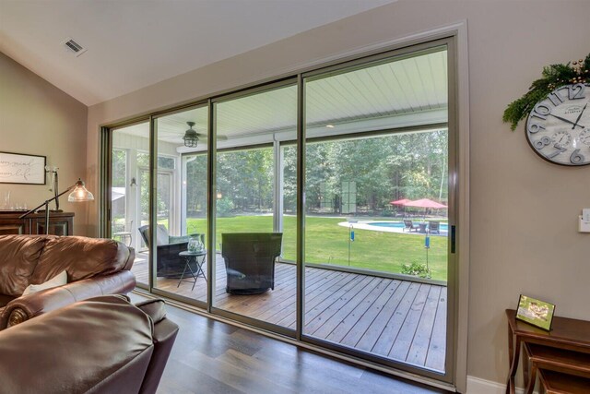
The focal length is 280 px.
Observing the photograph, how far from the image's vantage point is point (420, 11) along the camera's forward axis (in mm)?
2004

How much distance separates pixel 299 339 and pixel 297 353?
175 millimetres

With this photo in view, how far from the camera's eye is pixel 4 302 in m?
2.23

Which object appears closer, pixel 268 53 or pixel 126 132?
pixel 268 53

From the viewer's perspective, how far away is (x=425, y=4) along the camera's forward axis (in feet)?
6.53

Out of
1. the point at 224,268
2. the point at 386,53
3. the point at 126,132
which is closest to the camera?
the point at 386,53

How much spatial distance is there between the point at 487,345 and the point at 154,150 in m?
4.13

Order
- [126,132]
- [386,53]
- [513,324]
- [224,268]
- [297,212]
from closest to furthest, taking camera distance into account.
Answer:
[513,324], [386,53], [297,212], [224,268], [126,132]

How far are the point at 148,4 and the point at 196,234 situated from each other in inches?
99.1

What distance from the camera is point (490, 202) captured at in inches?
72.3

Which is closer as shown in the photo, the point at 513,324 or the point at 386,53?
the point at 513,324

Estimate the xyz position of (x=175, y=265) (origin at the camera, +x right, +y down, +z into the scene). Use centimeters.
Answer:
(-172, 98, 401)

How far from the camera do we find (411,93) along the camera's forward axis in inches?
123

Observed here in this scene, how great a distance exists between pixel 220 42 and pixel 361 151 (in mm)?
1916

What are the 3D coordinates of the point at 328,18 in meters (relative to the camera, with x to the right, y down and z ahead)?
(0.28, -1.49, 2.33)

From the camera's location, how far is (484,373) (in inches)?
72.0

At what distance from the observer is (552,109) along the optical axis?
165 centimetres

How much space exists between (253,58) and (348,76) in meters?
0.98

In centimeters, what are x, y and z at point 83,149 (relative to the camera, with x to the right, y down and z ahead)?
(-353, -78, 464)

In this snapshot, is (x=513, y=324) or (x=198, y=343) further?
(x=198, y=343)

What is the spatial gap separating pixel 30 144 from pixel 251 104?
361cm

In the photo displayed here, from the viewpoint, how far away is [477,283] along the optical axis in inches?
73.4

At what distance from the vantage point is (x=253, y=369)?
2.13m
